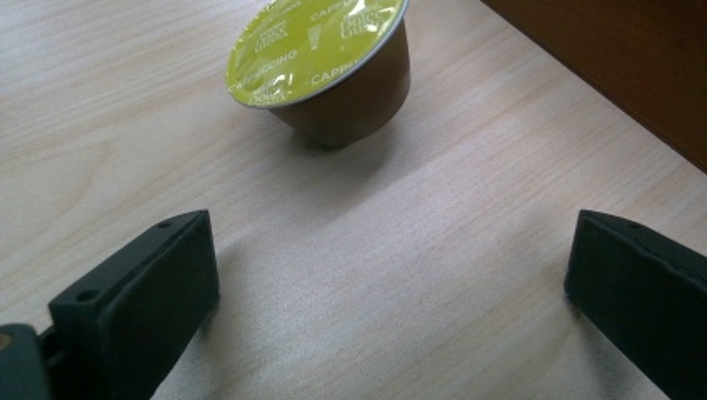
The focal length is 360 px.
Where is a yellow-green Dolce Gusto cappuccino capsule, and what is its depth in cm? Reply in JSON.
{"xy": [320, 60], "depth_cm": 8.5}
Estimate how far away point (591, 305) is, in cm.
8.1
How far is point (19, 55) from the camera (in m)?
0.14
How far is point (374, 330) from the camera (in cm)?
9.6
